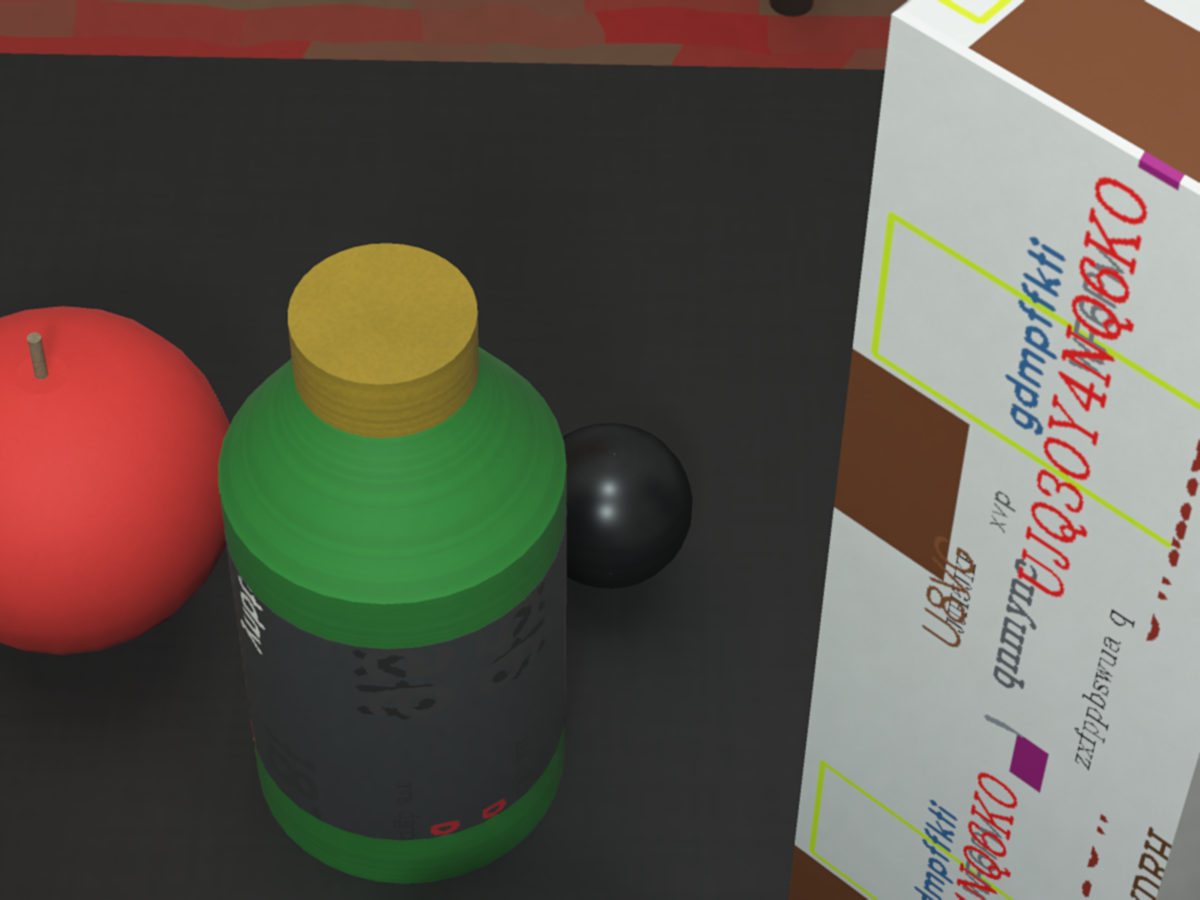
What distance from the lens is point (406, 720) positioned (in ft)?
1.678

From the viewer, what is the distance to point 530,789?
549mm

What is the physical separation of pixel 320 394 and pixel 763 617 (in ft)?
0.485

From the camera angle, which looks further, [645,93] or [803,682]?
[645,93]

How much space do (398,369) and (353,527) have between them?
30 mm

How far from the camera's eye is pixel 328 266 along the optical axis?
0.481 metres

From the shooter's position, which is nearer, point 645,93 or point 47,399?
point 47,399

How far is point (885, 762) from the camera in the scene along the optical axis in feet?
1.618

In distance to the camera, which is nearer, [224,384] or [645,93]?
[224,384]

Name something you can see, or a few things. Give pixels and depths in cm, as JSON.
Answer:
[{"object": "ball", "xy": [622, 505], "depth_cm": 57.2}]

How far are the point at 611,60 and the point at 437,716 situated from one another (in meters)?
1.369

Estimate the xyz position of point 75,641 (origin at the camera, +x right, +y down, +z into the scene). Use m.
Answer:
(-0.098, 0.036, 0.559)

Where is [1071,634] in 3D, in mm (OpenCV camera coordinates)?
(68, 27, 434)

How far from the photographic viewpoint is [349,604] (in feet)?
1.597

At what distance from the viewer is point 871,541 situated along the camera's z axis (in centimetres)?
45.6

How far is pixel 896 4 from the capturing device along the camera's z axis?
6.189 feet

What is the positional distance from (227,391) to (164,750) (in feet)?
0.295

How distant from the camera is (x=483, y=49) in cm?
185.6
